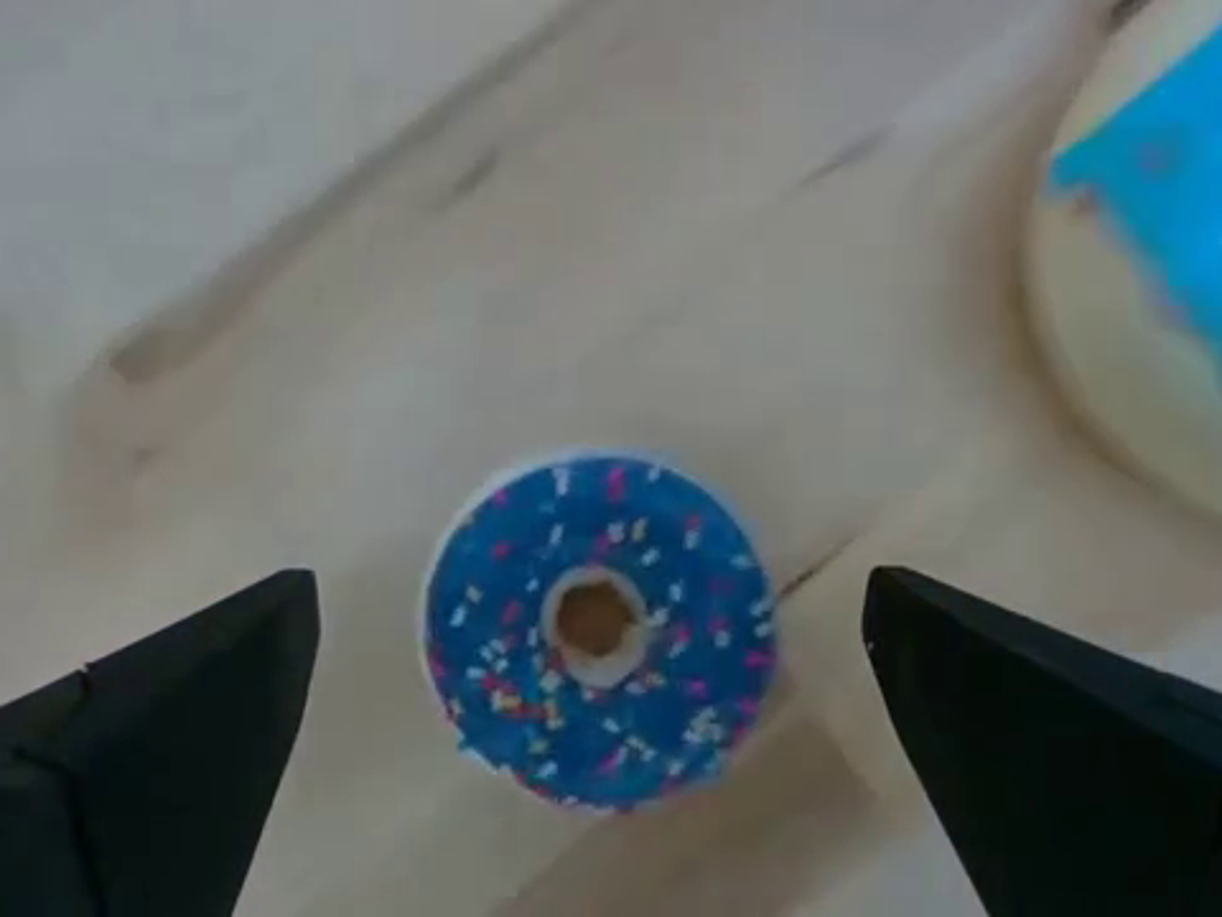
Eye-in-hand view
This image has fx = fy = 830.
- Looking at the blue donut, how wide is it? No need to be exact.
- 2 inches
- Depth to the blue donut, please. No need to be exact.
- 4 inches
